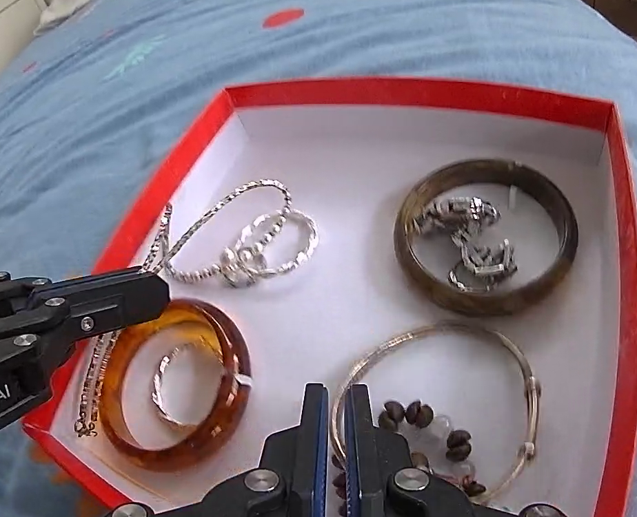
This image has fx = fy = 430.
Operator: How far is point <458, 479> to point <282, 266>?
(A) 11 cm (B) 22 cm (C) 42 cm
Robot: A
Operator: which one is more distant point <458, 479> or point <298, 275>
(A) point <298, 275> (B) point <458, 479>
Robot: A
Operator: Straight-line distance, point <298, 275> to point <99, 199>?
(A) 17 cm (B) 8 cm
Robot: A
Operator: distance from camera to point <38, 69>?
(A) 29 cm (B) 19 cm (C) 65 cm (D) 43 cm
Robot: C
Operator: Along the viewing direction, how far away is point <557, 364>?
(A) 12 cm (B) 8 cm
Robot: A
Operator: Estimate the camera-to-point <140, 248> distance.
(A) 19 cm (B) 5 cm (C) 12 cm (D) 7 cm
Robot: A
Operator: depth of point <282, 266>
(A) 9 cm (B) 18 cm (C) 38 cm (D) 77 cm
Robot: B
